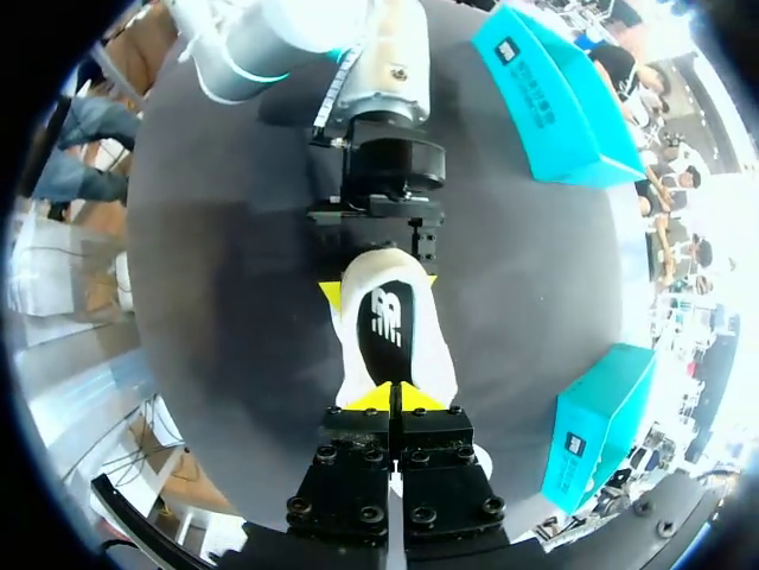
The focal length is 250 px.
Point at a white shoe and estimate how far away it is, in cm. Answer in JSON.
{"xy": [377, 272], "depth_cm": 17.9}
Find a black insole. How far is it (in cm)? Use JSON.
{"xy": [386, 311], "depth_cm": 24.6}
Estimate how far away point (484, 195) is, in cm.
32.2
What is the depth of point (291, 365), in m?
0.262
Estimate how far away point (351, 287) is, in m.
0.193
